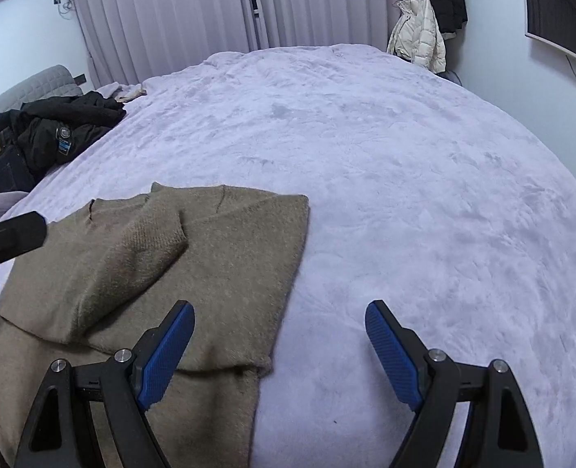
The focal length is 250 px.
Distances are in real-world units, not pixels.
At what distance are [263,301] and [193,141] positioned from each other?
1.077ft

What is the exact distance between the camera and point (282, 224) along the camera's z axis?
0.681 feet

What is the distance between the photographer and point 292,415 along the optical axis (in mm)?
111

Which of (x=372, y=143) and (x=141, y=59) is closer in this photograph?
(x=372, y=143)

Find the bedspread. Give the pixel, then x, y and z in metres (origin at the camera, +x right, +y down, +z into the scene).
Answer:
(407,186), at (0.123, -0.049, 0.236)

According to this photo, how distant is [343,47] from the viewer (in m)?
0.97

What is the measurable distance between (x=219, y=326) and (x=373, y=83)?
576mm

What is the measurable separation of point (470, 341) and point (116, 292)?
0.841ft

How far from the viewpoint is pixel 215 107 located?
48.6cm

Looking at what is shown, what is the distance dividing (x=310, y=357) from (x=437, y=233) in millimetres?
146

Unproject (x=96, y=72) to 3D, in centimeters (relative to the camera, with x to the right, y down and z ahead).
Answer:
(-161.9, -140.7, 133.6)

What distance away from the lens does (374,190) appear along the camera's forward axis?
236mm

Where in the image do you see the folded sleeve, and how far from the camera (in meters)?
(137, 260), 0.178 meters

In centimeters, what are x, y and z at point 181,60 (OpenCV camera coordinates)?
(-75.4, -125.7, 137.1)

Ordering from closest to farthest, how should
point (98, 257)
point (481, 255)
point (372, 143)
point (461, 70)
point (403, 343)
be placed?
1. point (403, 343)
2. point (481, 255)
3. point (98, 257)
4. point (372, 143)
5. point (461, 70)

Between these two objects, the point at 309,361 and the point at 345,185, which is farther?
the point at 345,185

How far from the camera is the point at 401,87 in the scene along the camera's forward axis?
454mm

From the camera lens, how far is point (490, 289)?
0.462 ft

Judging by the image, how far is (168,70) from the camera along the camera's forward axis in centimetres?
140.7
